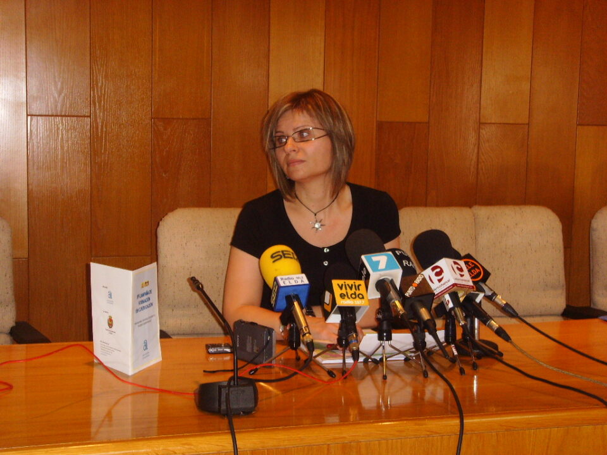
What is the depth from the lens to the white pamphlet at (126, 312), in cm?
213.1
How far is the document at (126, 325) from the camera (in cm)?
213.1
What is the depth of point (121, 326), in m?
2.071
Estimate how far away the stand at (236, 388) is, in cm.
194.0
